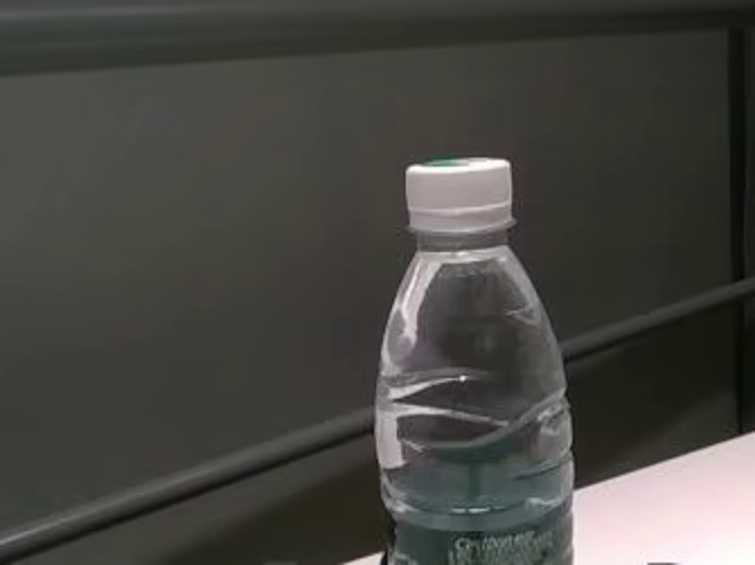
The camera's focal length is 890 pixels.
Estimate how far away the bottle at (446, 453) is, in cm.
28.4
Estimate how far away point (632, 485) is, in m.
0.538
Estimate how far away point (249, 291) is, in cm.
88.2
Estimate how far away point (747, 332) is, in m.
1.402
